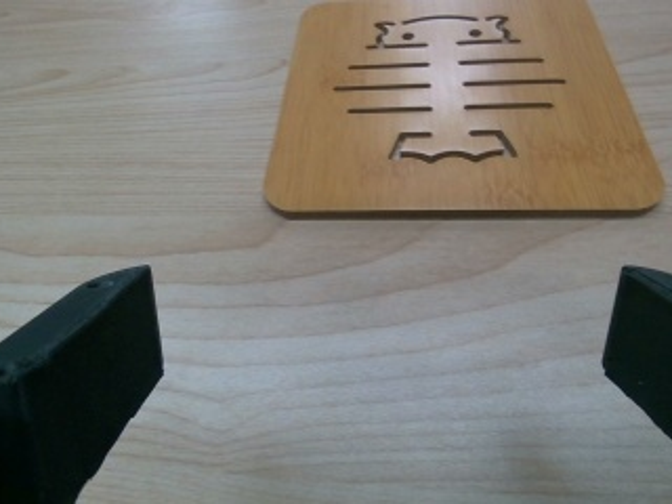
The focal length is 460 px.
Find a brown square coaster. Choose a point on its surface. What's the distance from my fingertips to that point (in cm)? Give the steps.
Where the fingertips would meet: at (379, 286), depth ≈ 11.2 cm
Brown square coaster: at (456, 108), depth ≈ 18.3 cm
Forward = object depth - fingertip depth = 18.3 - 11.2 = 7.1 cm
Right of the fingertips ≈ 3.7 cm
Down from the fingertips ≈ -6.7 cm
Total distance = √(forward² + right² + down²) = √(7.1² + 3.7² + (-6.7)²) = 10.4 cm
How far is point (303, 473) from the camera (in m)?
0.118
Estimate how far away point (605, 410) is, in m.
0.120
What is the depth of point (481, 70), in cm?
19.4
